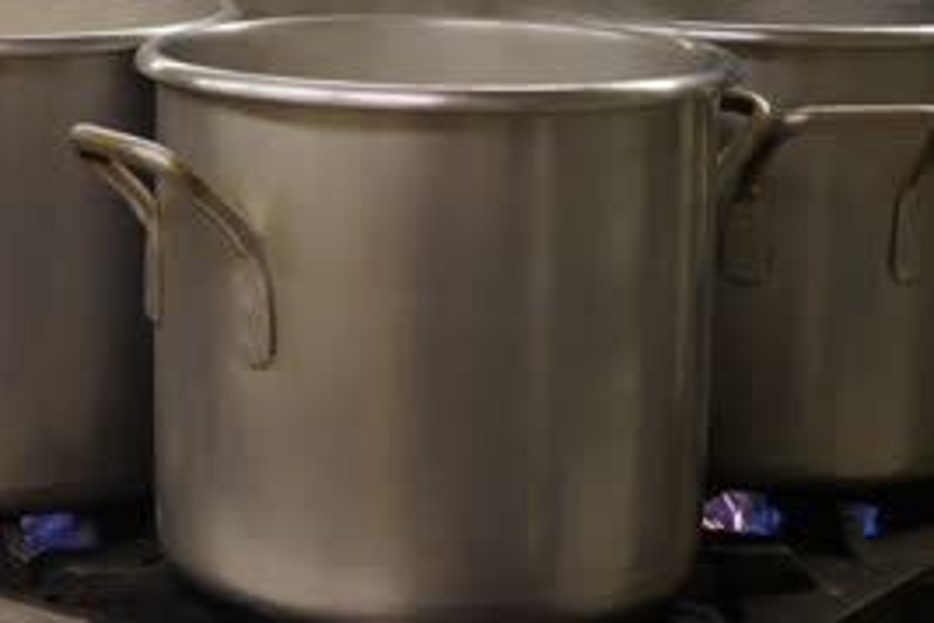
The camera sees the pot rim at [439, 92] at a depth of 1.86 m.
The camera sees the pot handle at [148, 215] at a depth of 1.99 m.
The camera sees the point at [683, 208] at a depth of 1.94 m.
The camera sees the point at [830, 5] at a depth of 2.31 m.
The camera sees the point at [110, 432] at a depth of 2.14 m.
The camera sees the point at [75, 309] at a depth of 2.11 m.
